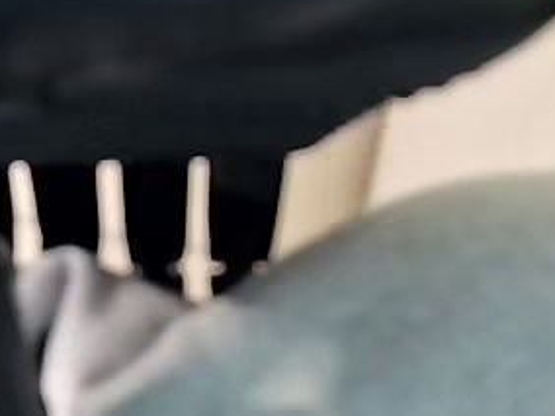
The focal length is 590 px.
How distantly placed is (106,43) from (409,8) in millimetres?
28

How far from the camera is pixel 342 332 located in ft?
0.35

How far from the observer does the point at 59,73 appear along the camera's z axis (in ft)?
0.19

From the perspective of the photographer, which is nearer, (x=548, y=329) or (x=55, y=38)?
(x=55, y=38)

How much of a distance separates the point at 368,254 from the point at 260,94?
0.05m

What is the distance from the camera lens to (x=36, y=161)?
7.0 cm

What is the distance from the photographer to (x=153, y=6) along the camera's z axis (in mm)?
53

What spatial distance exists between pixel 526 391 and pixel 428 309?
0.02 meters

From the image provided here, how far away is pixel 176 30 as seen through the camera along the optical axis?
2.18 inches

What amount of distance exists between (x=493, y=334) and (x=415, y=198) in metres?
0.03

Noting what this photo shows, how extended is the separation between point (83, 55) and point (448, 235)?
0.08 m

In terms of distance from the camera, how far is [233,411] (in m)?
0.10

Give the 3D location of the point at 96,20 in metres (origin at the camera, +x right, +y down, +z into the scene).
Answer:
(-0.016, -0.017, 0.053)

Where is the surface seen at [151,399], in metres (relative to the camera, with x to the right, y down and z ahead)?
(-0.021, 0.033, 0.097)

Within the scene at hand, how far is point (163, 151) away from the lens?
0.07m

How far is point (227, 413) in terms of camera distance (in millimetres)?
99

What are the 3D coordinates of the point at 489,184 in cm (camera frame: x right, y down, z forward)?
(3.7, -0.4, 11.9)

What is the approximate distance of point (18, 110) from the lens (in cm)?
6.0

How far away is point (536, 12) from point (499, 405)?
6.2 cm

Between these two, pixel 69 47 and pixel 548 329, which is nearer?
pixel 69 47
